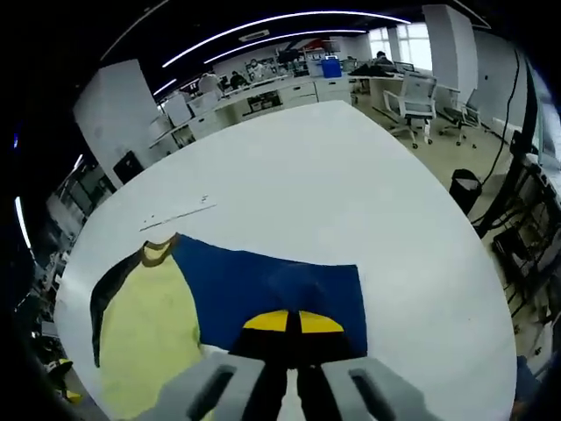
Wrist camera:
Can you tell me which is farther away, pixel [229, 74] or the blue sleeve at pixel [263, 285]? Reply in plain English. As for pixel [229, 74] and the blue sleeve at pixel [263, 285], the farther away is pixel [229, 74].
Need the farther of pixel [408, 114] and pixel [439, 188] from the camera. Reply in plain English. Of pixel [408, 114] and pixel [439, 188], the more remote from the camera is pixel [408, 114].
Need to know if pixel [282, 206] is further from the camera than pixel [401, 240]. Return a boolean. True
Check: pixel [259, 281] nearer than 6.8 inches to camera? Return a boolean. False
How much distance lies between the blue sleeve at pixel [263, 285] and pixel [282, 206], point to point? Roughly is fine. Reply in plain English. The distance from the blue sleeve at pixel [263, 285] to pixel [282, 206] is 6 inches.
